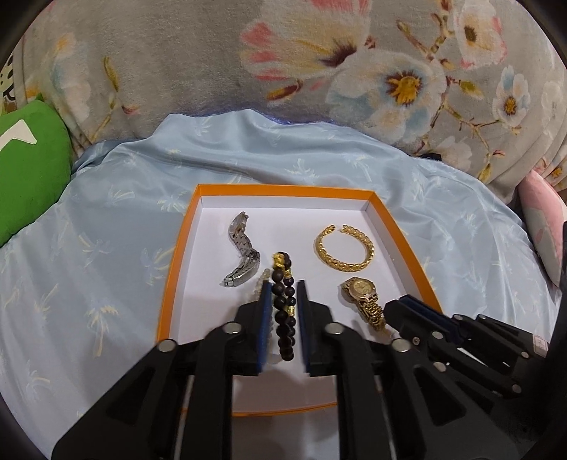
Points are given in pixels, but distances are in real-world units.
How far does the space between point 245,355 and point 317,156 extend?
0.264m

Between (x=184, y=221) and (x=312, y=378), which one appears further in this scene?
(x=184, y=221)

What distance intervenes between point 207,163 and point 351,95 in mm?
243

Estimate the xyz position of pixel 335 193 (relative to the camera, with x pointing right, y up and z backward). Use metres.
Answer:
(0.059, 0.042, -0.241)

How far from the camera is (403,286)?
18.5 centimetres

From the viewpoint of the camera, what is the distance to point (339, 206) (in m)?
0.253

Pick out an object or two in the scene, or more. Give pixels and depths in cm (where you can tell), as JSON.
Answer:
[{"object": "black bead bracelet", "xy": [284, 318]}, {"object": "grey floral blanket", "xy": [284, 71], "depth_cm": 25.3}, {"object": "pink cushion", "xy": [542, 226]}, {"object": "orange-rimmed white tray", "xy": [400, 230]}, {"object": "light blue sheet", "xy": [89, 248]}, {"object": "silver watch", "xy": [253, 262], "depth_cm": 18.3}]

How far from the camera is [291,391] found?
11.5 centimetres

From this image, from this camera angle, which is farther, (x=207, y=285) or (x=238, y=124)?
(x=238, y=124)

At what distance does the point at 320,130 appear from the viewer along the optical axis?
0.283 metres

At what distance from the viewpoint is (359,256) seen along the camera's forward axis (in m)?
0.208

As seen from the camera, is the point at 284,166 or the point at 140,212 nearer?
the point at 140,212

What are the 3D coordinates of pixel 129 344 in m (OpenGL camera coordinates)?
(-0.115, -0.085, -0.116)

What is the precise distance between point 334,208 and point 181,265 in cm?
17.8

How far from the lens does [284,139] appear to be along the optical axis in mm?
274

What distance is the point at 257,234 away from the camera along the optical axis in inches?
8.40

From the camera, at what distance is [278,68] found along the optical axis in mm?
250

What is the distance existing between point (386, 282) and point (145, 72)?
42.4 cm
